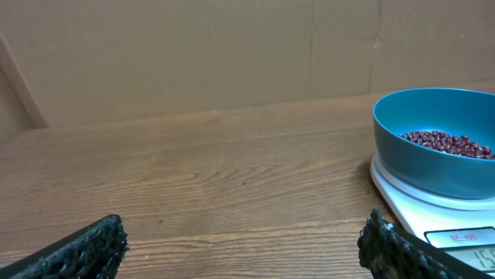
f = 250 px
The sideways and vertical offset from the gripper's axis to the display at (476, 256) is 8.2 inches right and 4.8 inches down.
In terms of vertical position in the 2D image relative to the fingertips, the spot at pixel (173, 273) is further down.
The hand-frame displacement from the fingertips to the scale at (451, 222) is 8.2 inches right, 4.5 inches down and 4.8 inches forward.
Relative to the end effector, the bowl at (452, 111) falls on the right.
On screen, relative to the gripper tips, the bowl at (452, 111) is higher.
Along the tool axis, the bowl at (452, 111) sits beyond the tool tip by 9.7 inches.
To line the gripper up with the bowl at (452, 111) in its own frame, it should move 10.8 inches right and 1.6 inches down.
